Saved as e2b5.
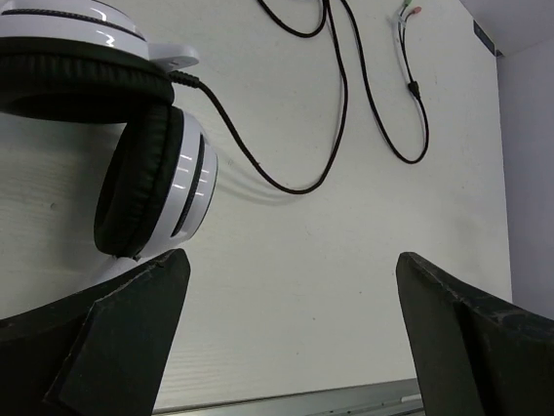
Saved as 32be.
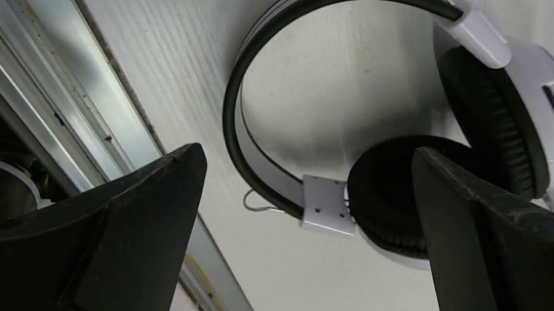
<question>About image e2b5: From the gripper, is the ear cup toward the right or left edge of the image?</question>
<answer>Left.</answer>
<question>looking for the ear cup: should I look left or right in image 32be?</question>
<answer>Right.</answer>
